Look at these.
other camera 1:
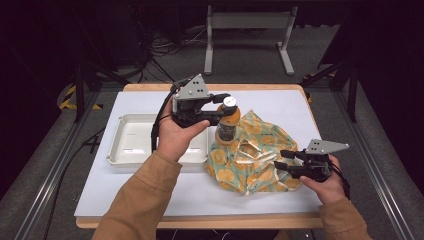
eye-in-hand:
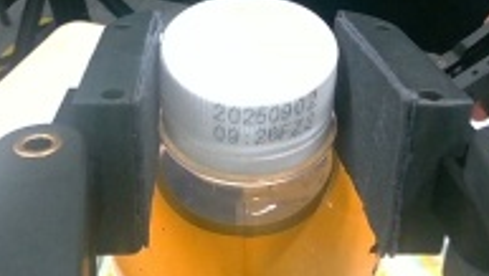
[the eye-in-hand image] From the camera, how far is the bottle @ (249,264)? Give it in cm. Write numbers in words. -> Eleven centimetres
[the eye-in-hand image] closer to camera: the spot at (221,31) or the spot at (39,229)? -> The spot at (39,229)
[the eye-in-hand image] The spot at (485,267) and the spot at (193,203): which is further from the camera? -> The spot at (193,203)
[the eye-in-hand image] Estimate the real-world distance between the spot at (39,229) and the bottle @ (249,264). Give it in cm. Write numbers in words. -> Six centimetres
